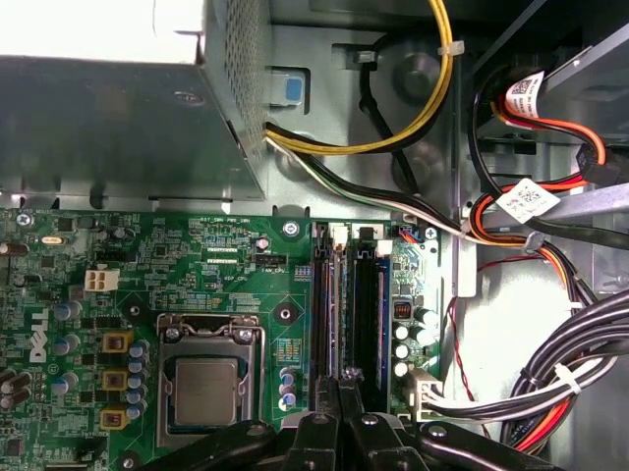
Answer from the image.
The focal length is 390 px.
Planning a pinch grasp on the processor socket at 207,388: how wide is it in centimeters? 3.1 centimeters.
